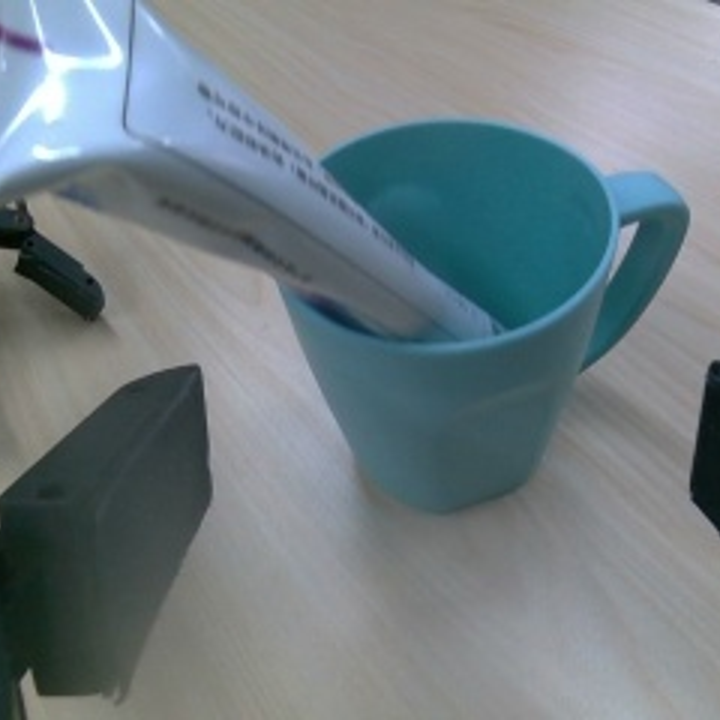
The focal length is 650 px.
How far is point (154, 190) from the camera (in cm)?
9.7
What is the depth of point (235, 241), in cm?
11.2
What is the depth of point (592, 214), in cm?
17.7
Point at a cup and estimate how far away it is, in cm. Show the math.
Pixel: (505, 211)
Opposite edges: (402, 498), (527, 132)
Span in the image = sqrt((527 - 402)^2 + (498 - 132)^2) = 387 px
Real span: about 11.8 cm
Distance from the camera = focal length * real span / span in the image = 650 * 11.8 / 387 = 19.8 cm
